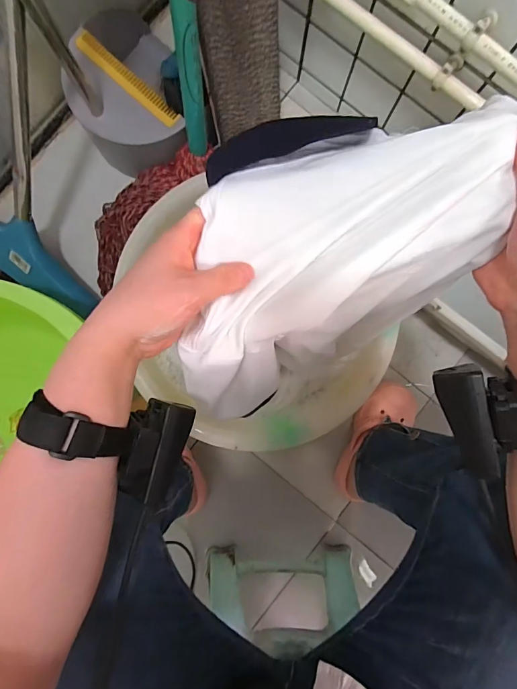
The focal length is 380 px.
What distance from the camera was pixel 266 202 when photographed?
24.7 cm

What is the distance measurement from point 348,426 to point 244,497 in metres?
0.234

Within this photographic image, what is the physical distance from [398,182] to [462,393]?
5.35 inches

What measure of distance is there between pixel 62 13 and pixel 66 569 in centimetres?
80.2

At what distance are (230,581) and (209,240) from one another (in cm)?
57.7

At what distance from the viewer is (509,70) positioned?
451mm

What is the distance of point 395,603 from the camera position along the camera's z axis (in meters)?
0.366

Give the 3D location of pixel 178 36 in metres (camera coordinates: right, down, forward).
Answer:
(-0.099, -0.382, 0.468)

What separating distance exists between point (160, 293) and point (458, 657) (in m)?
0.370

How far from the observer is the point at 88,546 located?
0.233m

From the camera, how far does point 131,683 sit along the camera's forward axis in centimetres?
29.6

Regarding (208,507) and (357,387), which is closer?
(357,387)

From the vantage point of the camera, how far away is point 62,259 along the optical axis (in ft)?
2.418

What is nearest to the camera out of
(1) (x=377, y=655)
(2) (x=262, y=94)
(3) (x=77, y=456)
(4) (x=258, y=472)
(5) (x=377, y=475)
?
(3) (x=77, y=456)

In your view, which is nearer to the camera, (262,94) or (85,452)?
(85,452)

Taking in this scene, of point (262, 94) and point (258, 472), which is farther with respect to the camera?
point (258, 472)

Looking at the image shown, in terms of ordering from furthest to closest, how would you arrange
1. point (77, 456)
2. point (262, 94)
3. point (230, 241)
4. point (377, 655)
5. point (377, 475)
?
point (262, 94) > point (377, 475) > point (377, 655) > point (230, 241) > point (77, 456)

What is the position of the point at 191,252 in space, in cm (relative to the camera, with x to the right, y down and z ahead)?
(-4.6, -6.2, 25.4)

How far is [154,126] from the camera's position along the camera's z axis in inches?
24.63

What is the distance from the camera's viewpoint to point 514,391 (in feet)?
0.777

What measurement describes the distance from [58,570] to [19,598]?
0.068 feet

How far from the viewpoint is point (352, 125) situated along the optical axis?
0.238 m

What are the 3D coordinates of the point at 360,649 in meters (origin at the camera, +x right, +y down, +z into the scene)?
(0.102, 0.305, 0.377)
